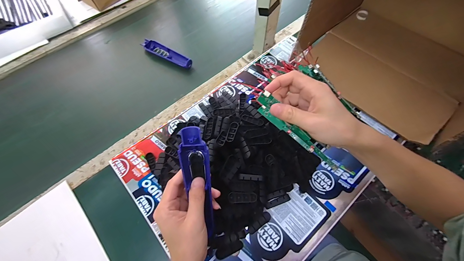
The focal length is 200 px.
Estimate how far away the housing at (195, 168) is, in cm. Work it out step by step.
Edges: (189, 126), (209, 240)
Actual size ≈ 16.2 cm
Size in pixels = √((209 − 189)² + (240 − 126)²) = 116 px
Depth = focal length × actual size / size in pixels = 200 × 16.2 / 116 = 27.9 cm
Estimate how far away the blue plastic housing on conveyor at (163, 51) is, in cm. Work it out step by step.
Edges: (143, 42), (191, 66)
Actual size ≈ 15.1 cm
Size in pixels = √((191 − 143)² + (66 − 42)²) = 54 px
Depth = focal length × actual size / size in pixels = 200 × 15.1 / 54 = 55.9 cm
